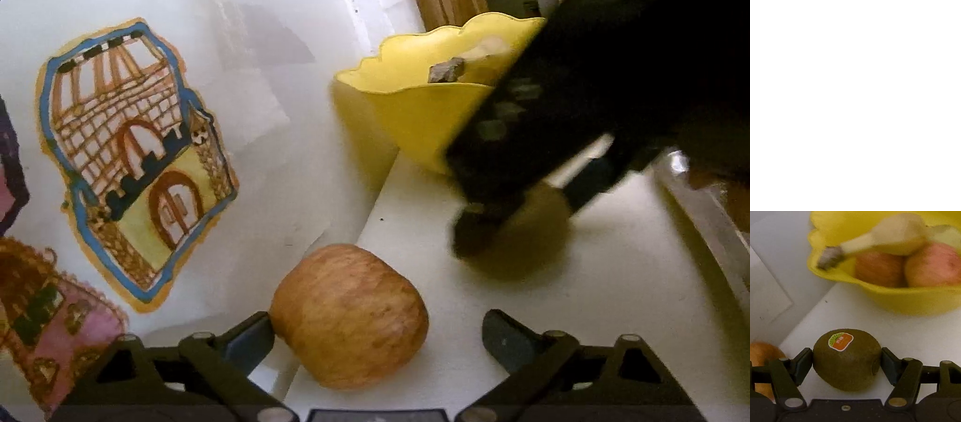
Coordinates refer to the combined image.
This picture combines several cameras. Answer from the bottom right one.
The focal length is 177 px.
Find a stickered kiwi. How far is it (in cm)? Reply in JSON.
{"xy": [846, 359], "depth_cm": 11.8}
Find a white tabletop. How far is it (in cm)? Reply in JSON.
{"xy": [927, 335], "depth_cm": 16.3}
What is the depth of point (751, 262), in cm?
16.4
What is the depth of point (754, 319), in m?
0.19
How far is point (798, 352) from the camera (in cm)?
20.6
